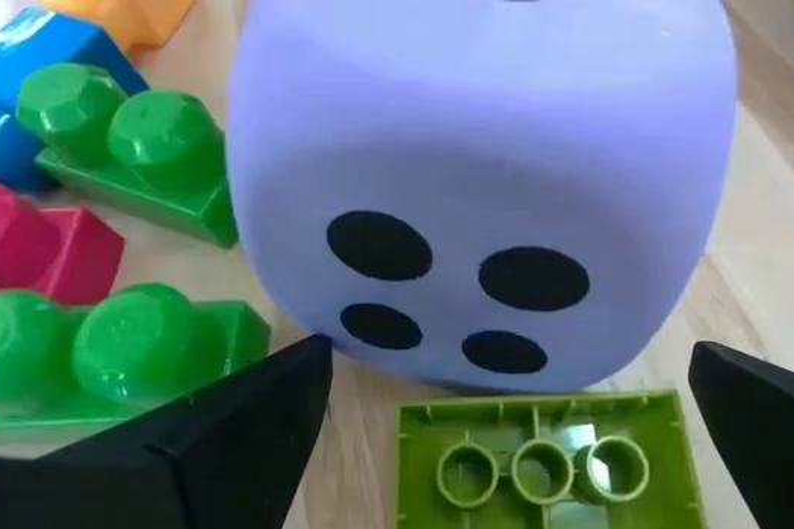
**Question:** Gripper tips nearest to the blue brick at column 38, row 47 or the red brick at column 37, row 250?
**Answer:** The red brick

